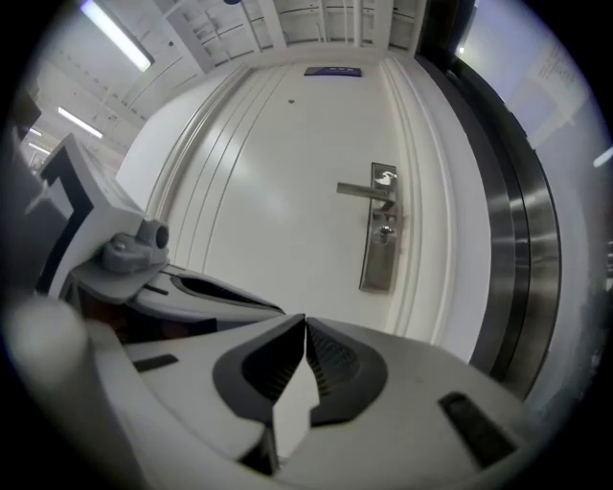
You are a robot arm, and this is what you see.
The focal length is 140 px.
From where this photo was taken, how far away is pixel (397, 183)? Tell me briefly. -> Measured from the camera, pixel (397, 183) is 32.5 cm away.
Give the range difference of pixel (186, 187) relative to the spot @ (387, 229). Answer in a sentence. -> Compared with the spot @ (387, 229), pixel (186, 187) is farther from the lens by 13.6 cm.
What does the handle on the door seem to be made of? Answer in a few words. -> Shiny silvery metal
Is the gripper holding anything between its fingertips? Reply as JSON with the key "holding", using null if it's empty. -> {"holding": null}
Range to pixel (365, 265)? Tell me briefly. -> The distance from the camera to pixel (365, 265) is 31.1 cm.
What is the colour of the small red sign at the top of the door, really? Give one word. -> Purple
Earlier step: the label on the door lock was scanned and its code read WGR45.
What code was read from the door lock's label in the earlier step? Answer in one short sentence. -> The code read from the label was WGR45.
